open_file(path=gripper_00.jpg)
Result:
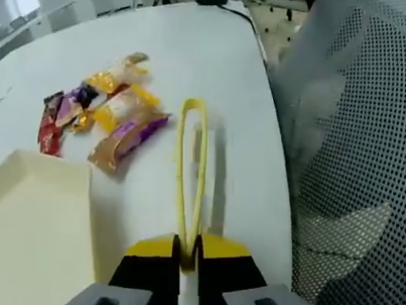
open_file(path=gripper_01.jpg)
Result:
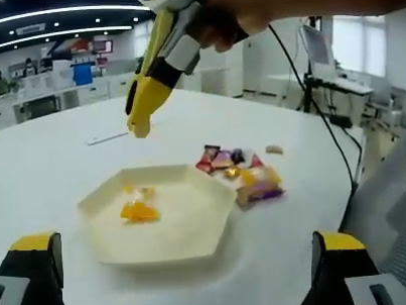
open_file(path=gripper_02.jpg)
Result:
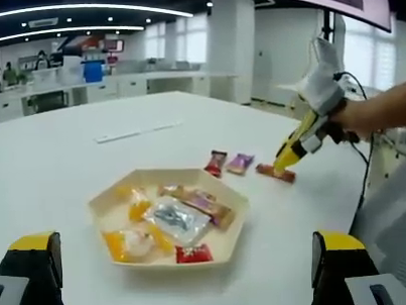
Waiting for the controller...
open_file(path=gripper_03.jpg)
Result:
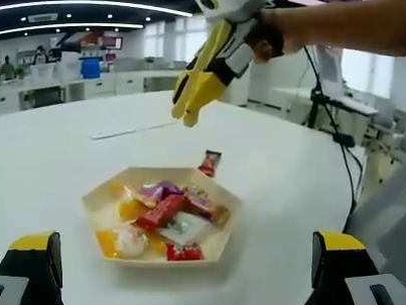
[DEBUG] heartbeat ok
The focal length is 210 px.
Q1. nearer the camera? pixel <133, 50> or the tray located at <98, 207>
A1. the tray located at <98, 207>

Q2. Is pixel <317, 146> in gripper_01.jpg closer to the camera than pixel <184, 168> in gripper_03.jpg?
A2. no

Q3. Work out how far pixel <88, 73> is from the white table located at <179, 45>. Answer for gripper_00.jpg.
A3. ~171 mm

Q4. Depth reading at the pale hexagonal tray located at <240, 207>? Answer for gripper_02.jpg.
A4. ~297 mm

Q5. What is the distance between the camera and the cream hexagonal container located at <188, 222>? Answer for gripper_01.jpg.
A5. ~279 mm

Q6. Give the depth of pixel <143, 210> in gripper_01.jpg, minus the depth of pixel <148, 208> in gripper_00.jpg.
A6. 121 mm

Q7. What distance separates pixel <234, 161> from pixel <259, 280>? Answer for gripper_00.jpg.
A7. ~122 mm

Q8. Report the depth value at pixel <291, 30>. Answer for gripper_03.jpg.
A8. ~226 mm

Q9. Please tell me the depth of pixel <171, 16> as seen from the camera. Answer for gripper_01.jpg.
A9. ~193 mm

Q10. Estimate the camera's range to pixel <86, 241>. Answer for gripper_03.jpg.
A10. ~227 mm

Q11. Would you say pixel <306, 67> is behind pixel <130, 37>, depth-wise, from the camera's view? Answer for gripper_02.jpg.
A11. no

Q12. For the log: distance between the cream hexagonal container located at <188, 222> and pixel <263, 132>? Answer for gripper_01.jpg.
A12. ~409 mm

